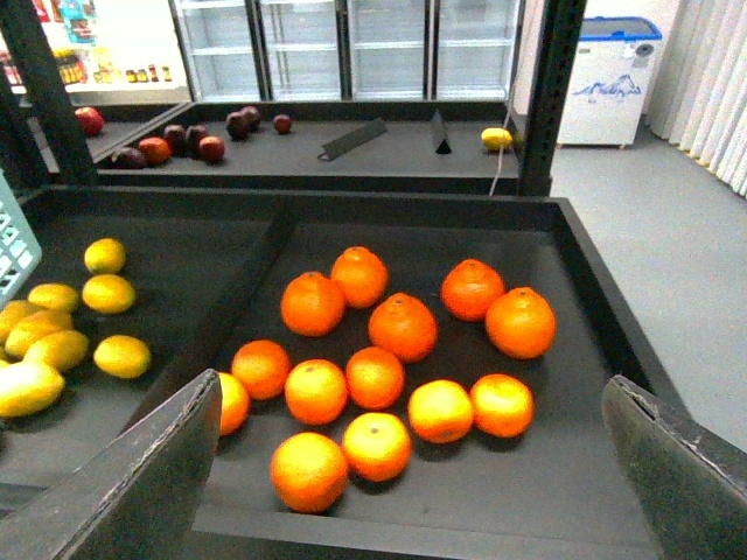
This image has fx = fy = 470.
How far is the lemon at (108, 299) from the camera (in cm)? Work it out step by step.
Actual span ~ 6.8 cm
Edges: (108, 274), (108, 313)
Span in pixels = 313 - 274 = 39 px
Depth = focal length * actual span / span in pixels = 470 * 6.8 / 39 = 81.9 cm
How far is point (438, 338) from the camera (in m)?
0.70
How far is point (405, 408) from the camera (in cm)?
59.1
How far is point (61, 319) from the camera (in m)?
0.73
